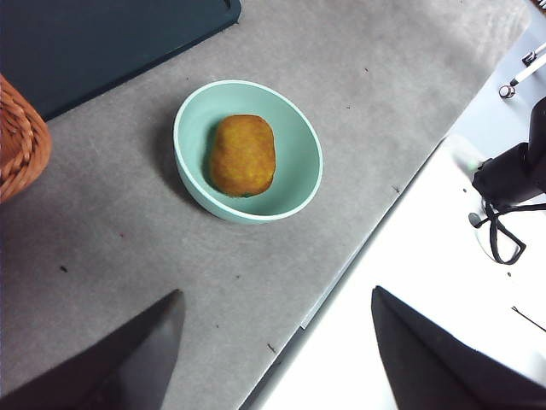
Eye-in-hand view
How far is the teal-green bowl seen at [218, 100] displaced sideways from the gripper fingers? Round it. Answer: left 5 centimeters
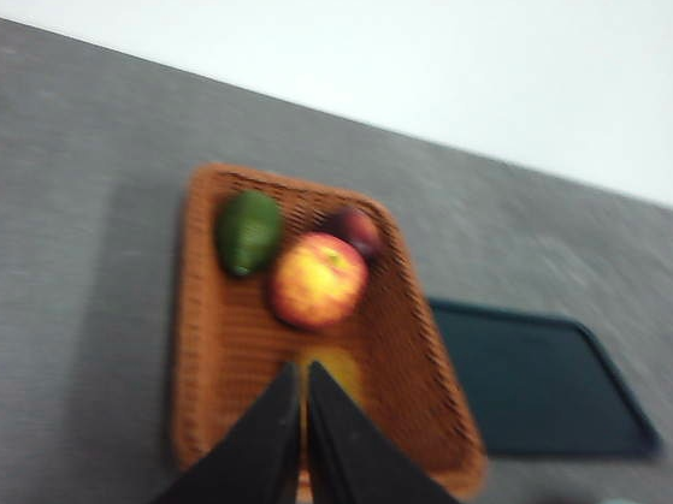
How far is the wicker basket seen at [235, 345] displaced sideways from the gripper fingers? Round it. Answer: left 5 centimeters
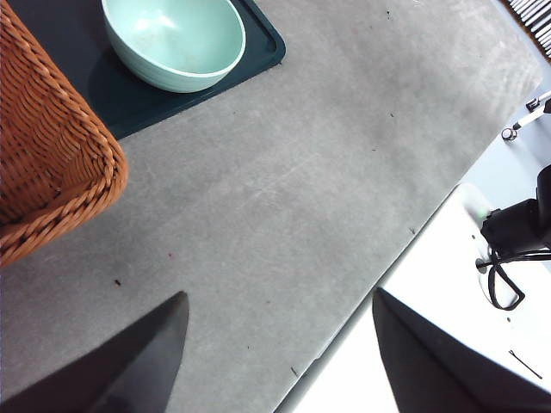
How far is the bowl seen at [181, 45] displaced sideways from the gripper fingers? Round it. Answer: left 10 centimeters
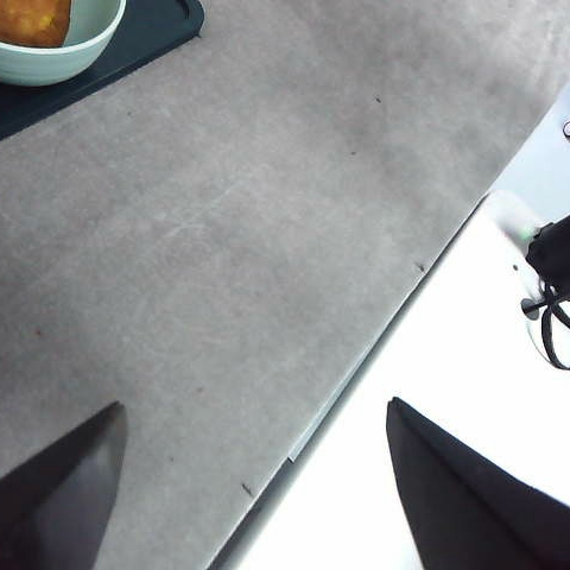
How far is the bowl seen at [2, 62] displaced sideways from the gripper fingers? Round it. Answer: left 14 centimeters
